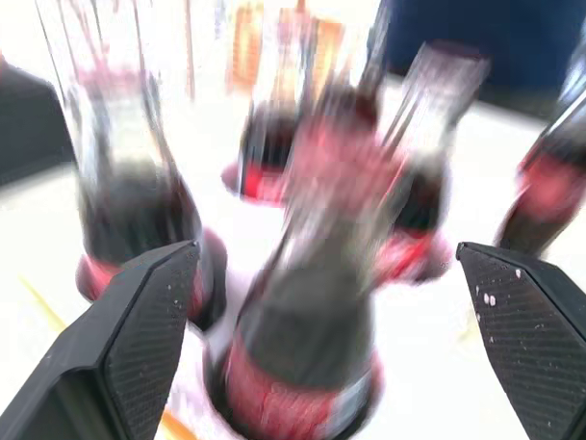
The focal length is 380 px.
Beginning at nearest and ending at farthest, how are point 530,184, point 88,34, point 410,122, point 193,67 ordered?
point 88,34 < point 410,122 < point 530,184 < point 193,67

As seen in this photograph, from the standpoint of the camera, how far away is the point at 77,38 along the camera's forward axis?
112mm

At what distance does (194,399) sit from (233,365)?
0.016 meters

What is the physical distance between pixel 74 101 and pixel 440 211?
0.528ft

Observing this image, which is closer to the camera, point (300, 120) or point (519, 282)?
point (519, 282)

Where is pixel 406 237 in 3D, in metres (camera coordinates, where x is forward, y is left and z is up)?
(0.181, -0.054, -0.008)

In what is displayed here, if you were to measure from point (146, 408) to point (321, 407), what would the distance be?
2.56 inches

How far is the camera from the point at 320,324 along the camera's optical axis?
0.356ft

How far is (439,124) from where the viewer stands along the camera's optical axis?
0.538ft

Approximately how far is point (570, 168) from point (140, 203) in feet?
0.885

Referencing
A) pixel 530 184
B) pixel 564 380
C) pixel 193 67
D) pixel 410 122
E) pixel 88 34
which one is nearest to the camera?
pixel 564 380

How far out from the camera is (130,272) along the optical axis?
0.076m

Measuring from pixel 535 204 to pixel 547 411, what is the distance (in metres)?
0.249

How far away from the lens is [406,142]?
0.163 metres

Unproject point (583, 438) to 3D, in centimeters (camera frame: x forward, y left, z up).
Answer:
(6.0, -4.7, -3.5)

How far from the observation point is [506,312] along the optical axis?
81mm

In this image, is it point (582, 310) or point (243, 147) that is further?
point (243, 147)

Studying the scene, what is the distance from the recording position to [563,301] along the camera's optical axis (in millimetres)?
67

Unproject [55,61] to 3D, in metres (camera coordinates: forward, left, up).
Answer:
(0.118, 0.074, 0.050)

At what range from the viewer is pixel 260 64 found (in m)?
0.191

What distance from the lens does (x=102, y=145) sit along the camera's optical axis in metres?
0.132

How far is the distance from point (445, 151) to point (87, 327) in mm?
164
